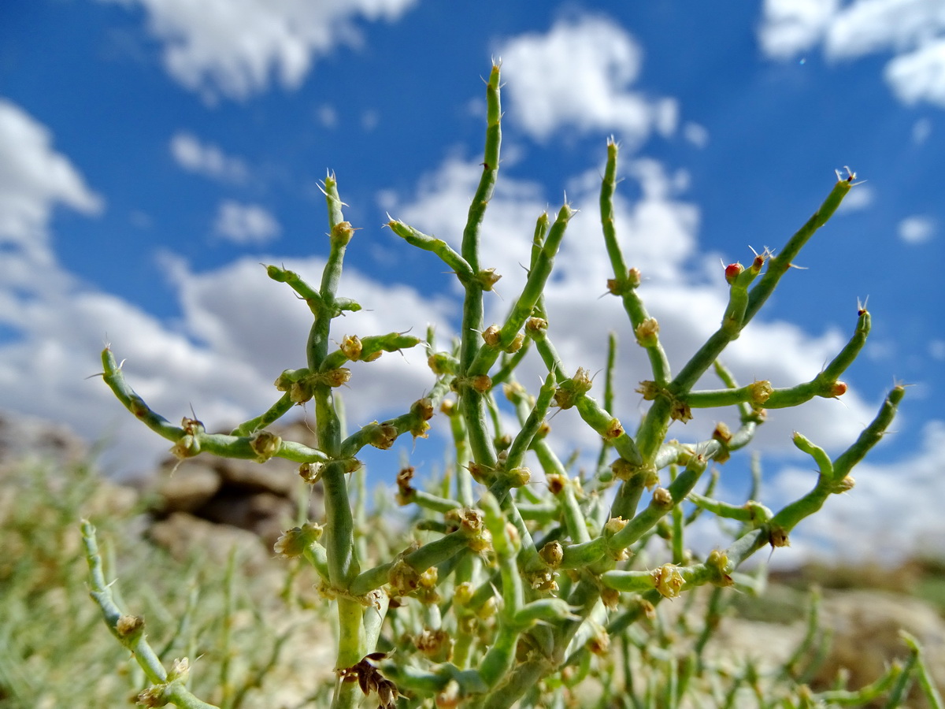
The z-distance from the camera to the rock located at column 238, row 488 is 4.266 metres.
